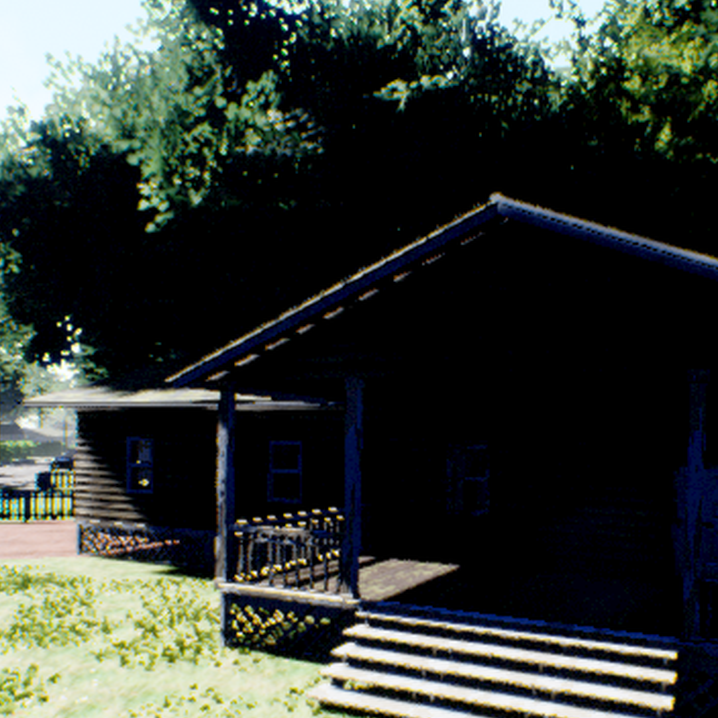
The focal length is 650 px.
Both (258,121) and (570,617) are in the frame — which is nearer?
(570,617)

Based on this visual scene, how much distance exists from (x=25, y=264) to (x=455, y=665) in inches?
881

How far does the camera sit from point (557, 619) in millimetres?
8684

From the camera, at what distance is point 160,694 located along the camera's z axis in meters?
8.78

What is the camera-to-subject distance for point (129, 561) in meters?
19.1

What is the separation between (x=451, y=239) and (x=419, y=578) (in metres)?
6.26

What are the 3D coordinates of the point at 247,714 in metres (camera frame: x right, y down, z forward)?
(-1.39, 4.54, 7.95)

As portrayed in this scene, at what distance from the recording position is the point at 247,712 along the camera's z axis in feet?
26.3

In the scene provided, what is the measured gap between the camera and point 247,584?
10.8 metres

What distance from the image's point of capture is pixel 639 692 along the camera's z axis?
683cm

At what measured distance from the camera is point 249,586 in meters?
10.7

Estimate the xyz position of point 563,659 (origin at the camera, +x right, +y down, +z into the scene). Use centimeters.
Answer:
(260, 382, 750)

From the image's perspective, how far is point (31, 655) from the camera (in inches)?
419

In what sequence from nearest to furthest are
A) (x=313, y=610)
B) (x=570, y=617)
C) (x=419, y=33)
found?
(x=570, y=617)
(x=313, y=610)
(x=419, y=33)

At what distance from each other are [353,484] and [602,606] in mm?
4367

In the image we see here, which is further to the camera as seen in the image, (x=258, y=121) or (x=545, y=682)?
(x=258, y=121)

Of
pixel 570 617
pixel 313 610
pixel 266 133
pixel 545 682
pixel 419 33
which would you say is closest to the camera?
pixel 545 682

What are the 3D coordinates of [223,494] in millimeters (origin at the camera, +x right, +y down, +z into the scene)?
(-2221, 2384, 11269)

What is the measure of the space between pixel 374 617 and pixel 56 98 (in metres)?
22.3

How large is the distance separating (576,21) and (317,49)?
28.0 feet

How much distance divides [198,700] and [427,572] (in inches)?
203

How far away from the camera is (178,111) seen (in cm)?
1908

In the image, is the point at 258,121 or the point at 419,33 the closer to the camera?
the point at 258,121
